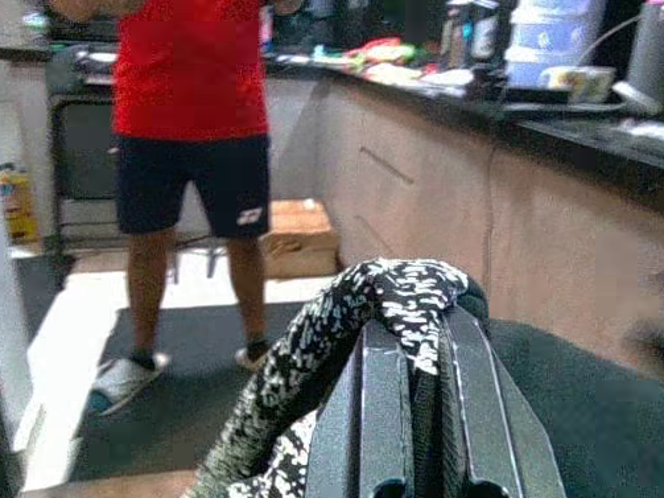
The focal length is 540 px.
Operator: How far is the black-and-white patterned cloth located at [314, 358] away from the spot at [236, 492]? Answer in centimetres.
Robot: 3.2cm.
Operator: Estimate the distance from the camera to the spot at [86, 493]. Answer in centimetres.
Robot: 104.1cm.
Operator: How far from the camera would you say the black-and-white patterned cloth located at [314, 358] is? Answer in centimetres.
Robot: 10.9cm.
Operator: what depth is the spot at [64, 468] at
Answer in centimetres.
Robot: 108.7cm.
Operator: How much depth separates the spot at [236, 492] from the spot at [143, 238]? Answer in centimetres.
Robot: 111.2cm.
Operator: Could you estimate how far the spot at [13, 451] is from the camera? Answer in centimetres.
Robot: 102.2cm.
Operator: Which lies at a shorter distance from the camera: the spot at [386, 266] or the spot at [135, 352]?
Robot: The spot at [386, 266].
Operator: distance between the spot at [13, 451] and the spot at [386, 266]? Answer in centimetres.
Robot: 116.5cm.
